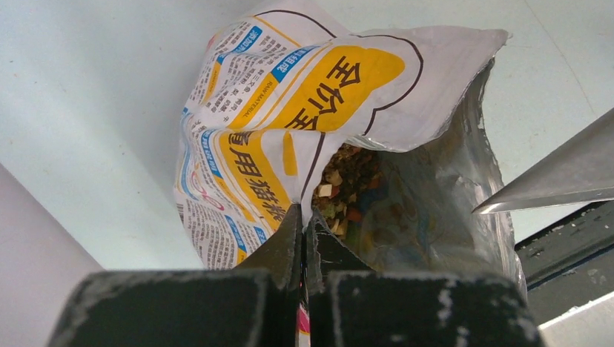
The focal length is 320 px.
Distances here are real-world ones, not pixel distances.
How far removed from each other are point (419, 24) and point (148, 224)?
0.452 meters

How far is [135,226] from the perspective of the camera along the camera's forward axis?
1.561 feet

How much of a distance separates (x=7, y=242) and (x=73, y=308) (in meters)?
0.587

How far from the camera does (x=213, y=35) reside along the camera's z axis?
389 millimetres

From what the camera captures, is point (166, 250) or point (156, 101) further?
point (166, 250)

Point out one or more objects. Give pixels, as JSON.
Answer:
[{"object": "pet food", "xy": [349, 189]}, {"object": "bag", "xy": [290, 106]}]

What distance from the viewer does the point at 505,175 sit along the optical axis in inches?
15.56

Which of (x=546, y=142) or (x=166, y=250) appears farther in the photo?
(x=166, y=250)

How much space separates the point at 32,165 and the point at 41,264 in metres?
0.146

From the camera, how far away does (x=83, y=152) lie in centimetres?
45.3

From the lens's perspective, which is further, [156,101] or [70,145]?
[70,145]

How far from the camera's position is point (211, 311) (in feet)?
0.104

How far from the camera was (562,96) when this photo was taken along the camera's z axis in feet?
1.187

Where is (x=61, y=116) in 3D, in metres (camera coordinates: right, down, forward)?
(-0.341, -0.080, 0.442)

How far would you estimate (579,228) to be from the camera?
399 millimetres

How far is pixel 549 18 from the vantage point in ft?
1.124

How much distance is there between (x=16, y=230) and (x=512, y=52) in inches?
27.84

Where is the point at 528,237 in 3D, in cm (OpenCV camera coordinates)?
(29.1, 8.4, 41.1)
